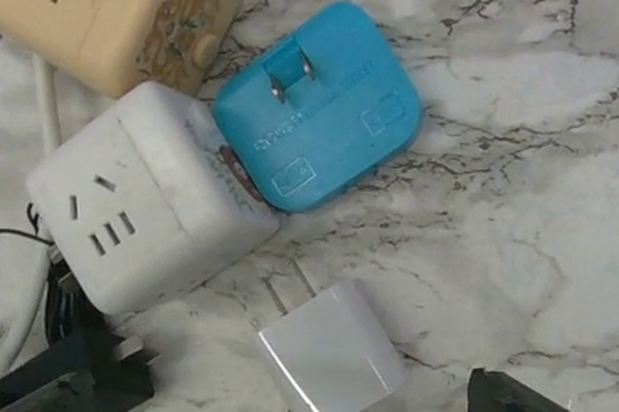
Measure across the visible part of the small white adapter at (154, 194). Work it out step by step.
Physical size ≈ 6.5 cm
Opposite edges: (62, 253), (228, 147)
Size in pixels = √((228 - 62)² + (253 - 147)²) = 197 px
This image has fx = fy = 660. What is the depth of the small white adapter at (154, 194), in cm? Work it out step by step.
Depth = focal length × physical size / size in pixels = 660 × 6.5 / 197 = 21.8 cm
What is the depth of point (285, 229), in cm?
25.4
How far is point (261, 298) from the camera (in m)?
0.26
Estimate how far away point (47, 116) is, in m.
0.27
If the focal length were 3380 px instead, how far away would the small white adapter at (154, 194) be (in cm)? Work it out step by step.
Depth = focal length × physical size / size in pixels = 3380 × 6.5 / 197 = 111.5 cm
